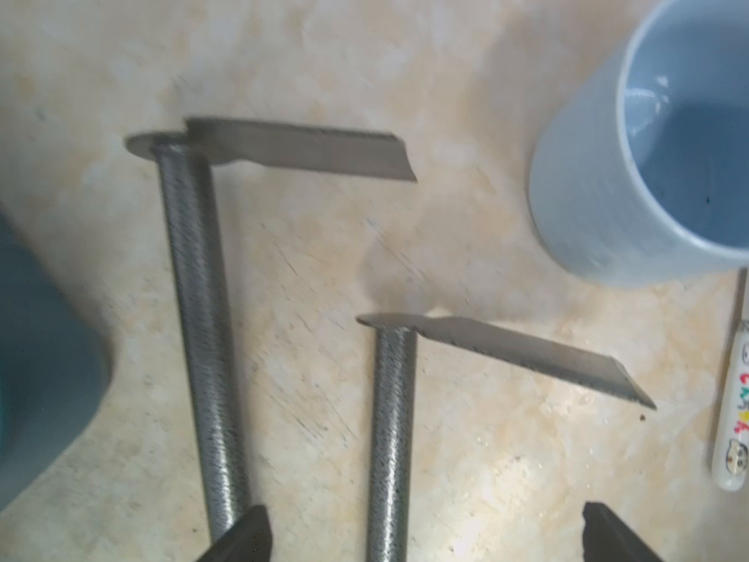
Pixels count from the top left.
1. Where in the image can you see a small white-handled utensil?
736,407
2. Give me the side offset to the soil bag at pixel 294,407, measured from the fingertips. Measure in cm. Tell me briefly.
I don't see the soil bag anywhere in the frame.
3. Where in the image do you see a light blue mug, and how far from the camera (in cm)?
739,149, 16.9 cm
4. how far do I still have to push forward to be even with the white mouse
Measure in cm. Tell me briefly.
I can't answer that: there isn't a white mouse in the photo.
